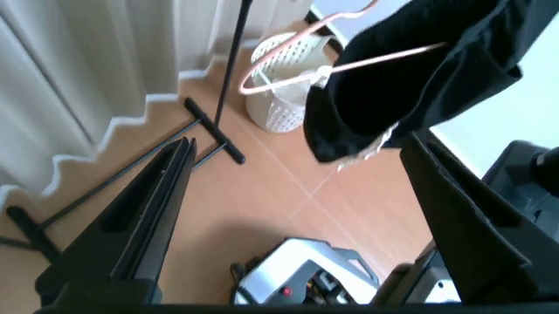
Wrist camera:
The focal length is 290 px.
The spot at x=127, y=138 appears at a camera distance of 4.1 feet.
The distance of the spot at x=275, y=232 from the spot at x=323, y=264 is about 1.0 feet.
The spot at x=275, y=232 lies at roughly 4.2 feet from the camera.
